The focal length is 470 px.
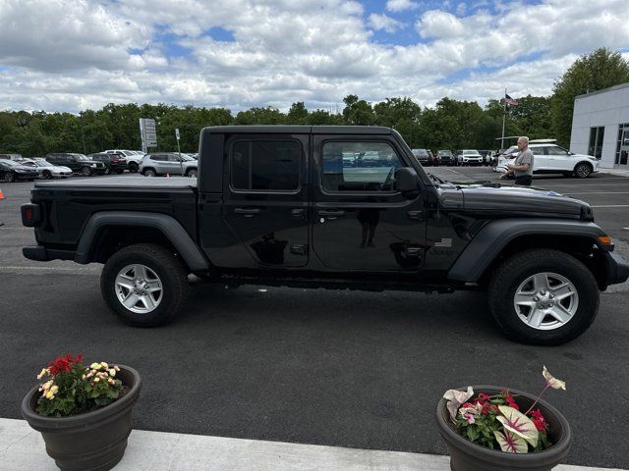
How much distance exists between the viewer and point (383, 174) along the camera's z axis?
4.19 m

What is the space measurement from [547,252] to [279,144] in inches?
99.8

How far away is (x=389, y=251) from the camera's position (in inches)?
165

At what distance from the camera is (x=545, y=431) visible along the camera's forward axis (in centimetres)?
213

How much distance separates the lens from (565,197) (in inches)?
167

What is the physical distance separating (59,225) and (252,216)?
197cm

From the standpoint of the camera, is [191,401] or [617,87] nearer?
[191,401]

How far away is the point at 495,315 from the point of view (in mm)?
4062

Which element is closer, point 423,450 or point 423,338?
point 423,450

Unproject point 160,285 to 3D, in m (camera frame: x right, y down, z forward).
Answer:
(-1.47, 0.47, 4.46)

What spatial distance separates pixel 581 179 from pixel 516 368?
2096cm

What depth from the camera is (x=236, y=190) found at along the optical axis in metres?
4.32

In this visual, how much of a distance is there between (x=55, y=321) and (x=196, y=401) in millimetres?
2384

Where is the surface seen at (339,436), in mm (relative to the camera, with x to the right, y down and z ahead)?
(151, 1212, 2812)

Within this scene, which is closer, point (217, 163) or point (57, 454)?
point (57, 454)

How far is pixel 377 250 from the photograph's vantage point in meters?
4.20

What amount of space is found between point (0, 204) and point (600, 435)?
17.3 metres

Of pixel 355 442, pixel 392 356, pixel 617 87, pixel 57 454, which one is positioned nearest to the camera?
pixel 57 454

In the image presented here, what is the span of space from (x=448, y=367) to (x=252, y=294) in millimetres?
2654

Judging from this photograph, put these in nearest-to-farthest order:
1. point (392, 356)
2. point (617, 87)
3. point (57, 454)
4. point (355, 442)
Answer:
point (57, 454), point (355, 442), point (392, 356), point (617, 87)

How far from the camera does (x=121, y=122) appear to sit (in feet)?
259

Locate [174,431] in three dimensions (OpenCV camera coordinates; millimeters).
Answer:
(-863, 1208, 2875)

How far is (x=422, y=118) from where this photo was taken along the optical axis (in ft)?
227
